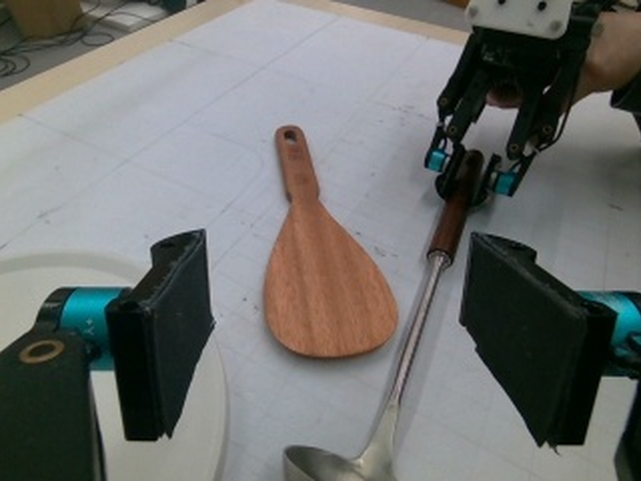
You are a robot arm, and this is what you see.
point (547,337) observed depth:
3.0in
distance camera to point (265,91):
17.0in
distance between point (265,91) and point (329,163):
5.1in
depth reading for point (353,305):
9.8in
